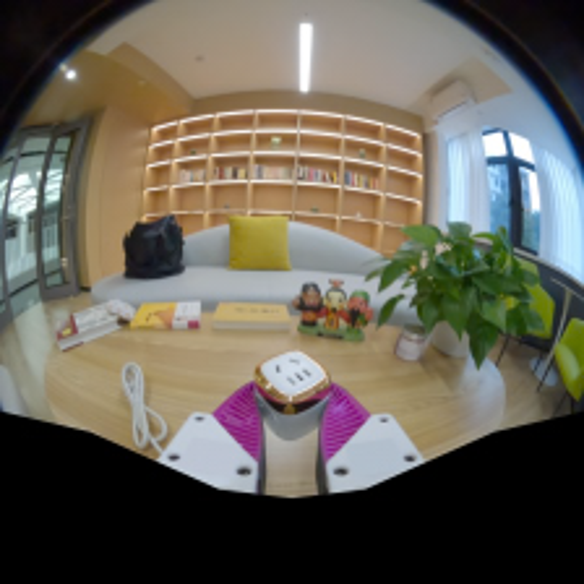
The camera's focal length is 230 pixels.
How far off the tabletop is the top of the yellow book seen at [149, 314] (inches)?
about 0.9 inches
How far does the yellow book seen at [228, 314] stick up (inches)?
about 1.1 inches
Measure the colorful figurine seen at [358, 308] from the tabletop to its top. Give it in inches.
about 4.4 inches
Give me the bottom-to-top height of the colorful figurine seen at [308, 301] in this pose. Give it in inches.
about 4.6 inches
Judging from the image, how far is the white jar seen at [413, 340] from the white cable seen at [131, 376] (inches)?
about 22.4 inches
